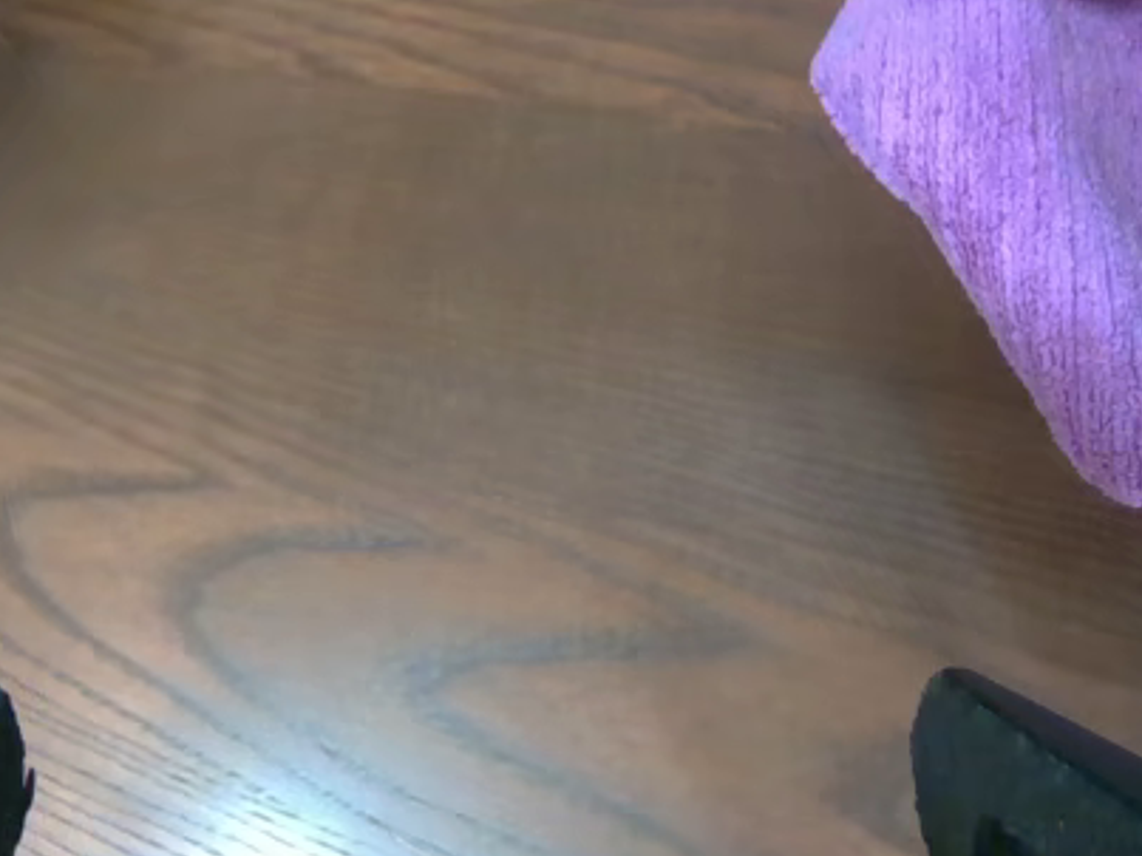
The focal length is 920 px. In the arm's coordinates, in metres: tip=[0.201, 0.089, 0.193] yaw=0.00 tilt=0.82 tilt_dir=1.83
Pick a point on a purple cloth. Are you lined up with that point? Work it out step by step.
Purple cloth: pixel (1052, 94)
Going straight down, the gripper lands at: (625, 756)
Error right in the picture ≈ 0.131 m
Error up in the picture ≈ 0.169 m
Picture right, in the arm's axes = (cos(yaw), sin(yaw)) = (cos(0.00), sin(0.00)) = (1.000, 0.000)
Picture up, in the arm's axes = (-sin(yaw), cos(yaw)) = (0.000, 1.000)
Move = error right · picture right + error up · picture up = 0.131 · (1.000, 0.000) + 0.169 · (0.000, 1.000) = (0.131, 0.169) m
New position = tip + move = (0.201, 0.089) + (0.131, 0.169) = (0.332, 0.258) m
Distance to move = √(0.131² + 0.169²) = 0.214 m
Lined up (within 0.02 m)? 0.214 ≥ 0.02, so no
